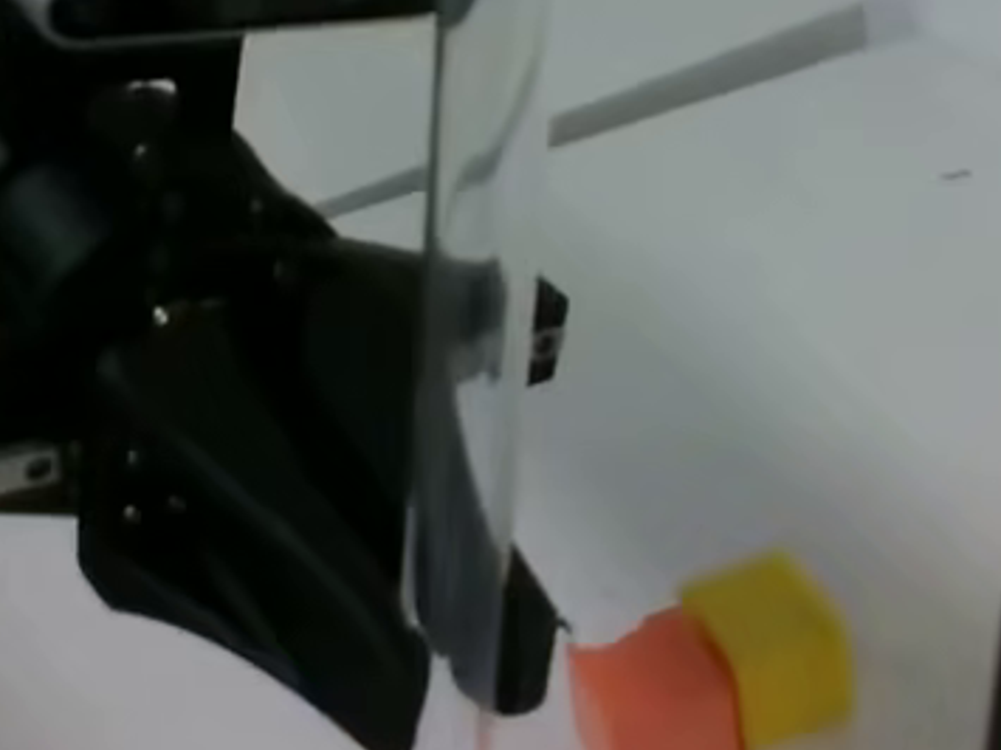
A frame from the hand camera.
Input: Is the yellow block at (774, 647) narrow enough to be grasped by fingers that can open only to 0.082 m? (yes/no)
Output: yes
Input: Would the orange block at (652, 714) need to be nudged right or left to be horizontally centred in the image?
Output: left
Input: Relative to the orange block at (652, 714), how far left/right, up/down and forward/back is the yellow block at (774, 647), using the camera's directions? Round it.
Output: right by 0.03 m, up by 0.02 m, forward by 0.01 m
